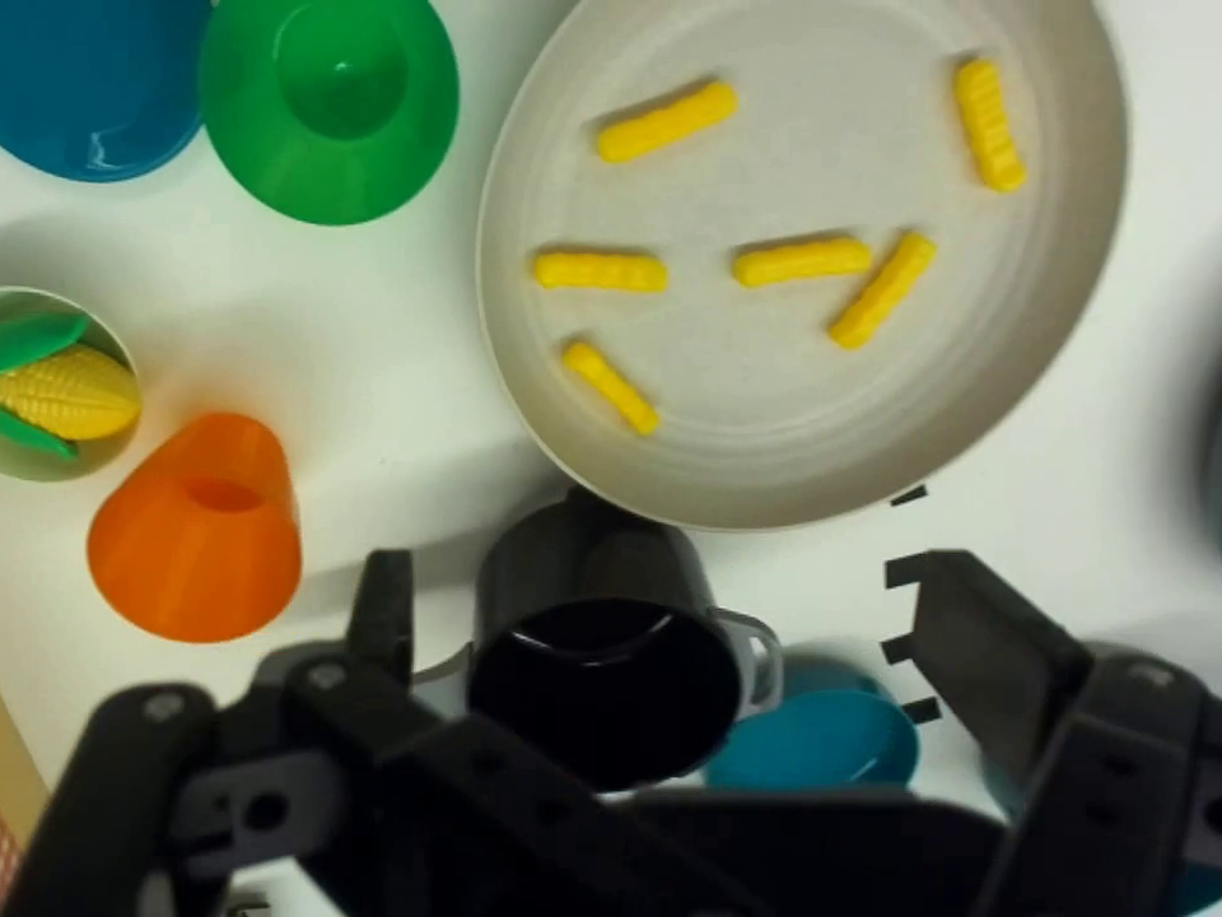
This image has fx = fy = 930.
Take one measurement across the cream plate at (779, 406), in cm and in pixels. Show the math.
True size: about 24.8 cm
Edge pixels: (477, 265), (1104, 265)
Size in pixels = 1104 - 477 = 627 px
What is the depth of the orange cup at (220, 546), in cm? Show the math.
True size: about 7.6 cm
Edge pixels: (139, 466), (283, 609)
Size in pixels = sqrt((283 - 139)^2 + (609 - 466)^2) = 203 px
Depth = focal length * true size / size in pixels = 930 * 7.6 / 203 = 34.8 cm
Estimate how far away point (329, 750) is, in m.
0.106
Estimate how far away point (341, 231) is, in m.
0.369
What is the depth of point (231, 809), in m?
0.112
